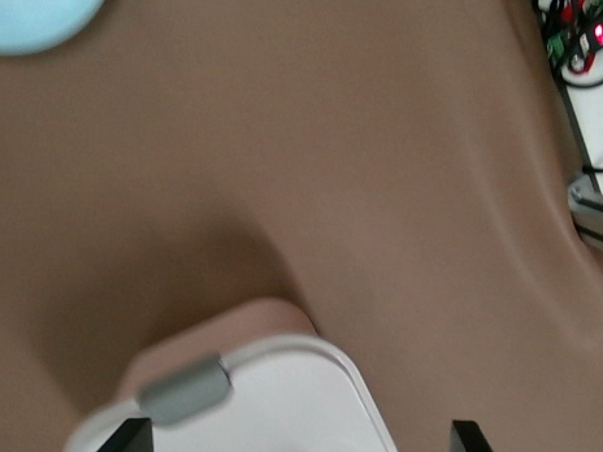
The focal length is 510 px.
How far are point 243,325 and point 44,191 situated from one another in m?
0.211

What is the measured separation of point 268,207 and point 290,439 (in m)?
0.214

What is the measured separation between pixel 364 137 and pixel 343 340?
0.218 m

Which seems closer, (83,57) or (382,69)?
(83,57)

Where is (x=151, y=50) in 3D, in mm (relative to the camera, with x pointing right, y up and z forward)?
(-126, 148, 441)

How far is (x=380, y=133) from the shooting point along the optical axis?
0.489 meters

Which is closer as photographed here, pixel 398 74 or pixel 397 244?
pixel 398 74

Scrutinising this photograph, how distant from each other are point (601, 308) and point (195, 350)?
478 millimetres

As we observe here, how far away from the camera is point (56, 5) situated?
1.358 feet

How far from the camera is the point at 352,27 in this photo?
461 millimetres

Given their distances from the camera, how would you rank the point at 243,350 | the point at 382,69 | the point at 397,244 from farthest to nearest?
the point at 397,244 > the point at 382,69 > the point at 243,350

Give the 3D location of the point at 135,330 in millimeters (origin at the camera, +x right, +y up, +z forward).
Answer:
(-164, -104, 504)

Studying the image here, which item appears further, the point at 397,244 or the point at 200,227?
the point at 397,244

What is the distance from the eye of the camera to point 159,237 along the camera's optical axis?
1.585 feet

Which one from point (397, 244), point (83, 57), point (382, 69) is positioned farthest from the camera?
point (397, 244)

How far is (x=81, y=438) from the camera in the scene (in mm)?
360

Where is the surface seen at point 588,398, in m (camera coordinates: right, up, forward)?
(0.375, -0.225, 0.620)

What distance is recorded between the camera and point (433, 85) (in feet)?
1.589

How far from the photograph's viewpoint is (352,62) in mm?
468

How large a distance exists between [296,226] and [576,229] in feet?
1.032

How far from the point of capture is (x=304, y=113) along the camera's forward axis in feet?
1.554

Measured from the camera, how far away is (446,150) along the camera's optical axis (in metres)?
0.503

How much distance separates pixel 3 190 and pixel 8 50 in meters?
0.117
